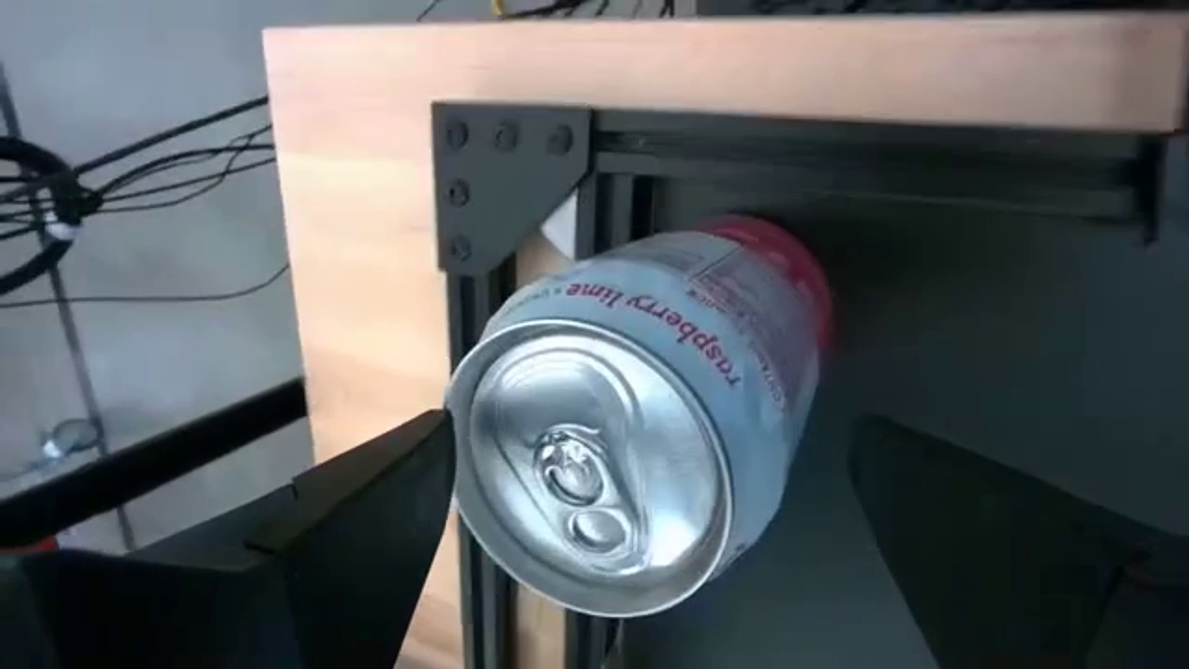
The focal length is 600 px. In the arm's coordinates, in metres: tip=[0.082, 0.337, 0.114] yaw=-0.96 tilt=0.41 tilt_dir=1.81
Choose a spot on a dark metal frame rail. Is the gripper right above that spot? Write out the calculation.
Dark metal frame rail: pixel (504, 138)
Spot straight below the gripper: (656, 445)
Error right in the image: about -0.079 m
Error up in the image: about 0.067 m
Image right, in the arm's axes = (cos(yaw), sin(yaw)) = (cos(-0.96), sin(-0.96)) = (0.574, -0.819)
Image up, in the arm's axes = (-sin(yaw), cos(yaw)) = (0.819, 0.574)
Move = error right * image right + error up * image up = -0.079 * (0.574, -0.819) + 0.067 * (0.819, 0.574) = (0.010, 0.103) m
Goal = tip + move = (0.082, 0.337) + (0.010, 0.103) = (0.092, 0.440) m
Distance to move = sqrt(0.010^2 + 0.103^2) = 0.103 m
Lined up (within 0.02 m)? 0.103 >= 0.02, so no
